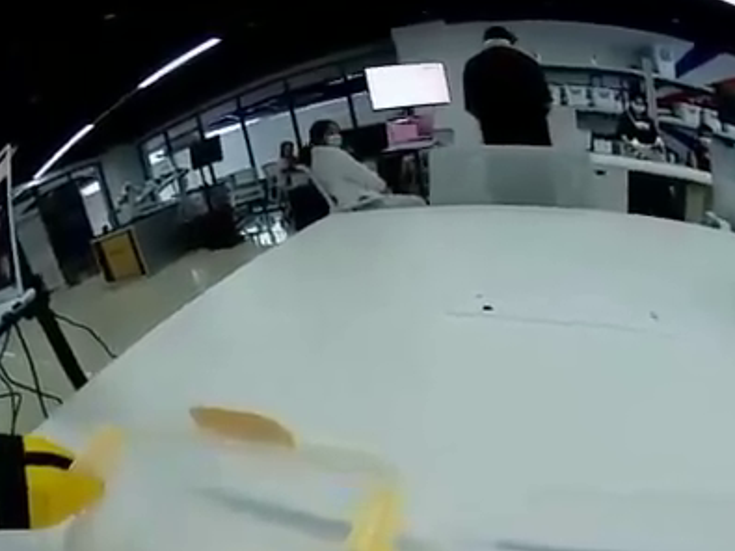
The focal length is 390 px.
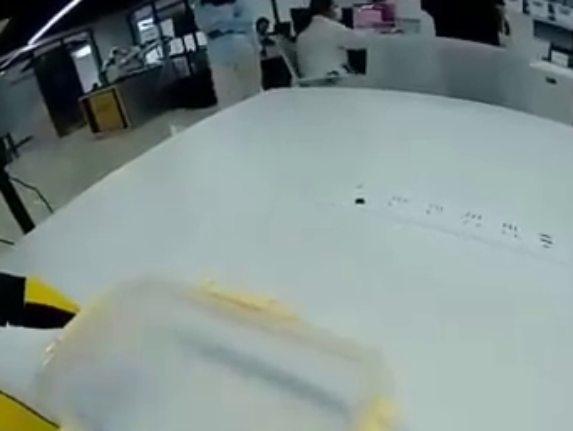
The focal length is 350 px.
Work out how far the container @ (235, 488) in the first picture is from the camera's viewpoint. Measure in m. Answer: I'd estimate 0.21 metres.
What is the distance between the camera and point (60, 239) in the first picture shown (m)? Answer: Estimated at 4.14 metres.
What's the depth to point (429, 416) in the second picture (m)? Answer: 0.17 metres or so.
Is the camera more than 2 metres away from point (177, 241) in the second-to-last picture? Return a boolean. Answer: true
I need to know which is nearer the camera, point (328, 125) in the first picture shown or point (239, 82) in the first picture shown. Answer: That would be point (328, 125) in the first picture shown.
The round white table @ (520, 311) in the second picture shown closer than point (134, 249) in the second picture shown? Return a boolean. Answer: true
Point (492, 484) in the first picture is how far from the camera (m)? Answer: Somewhere near 0.21 metres.
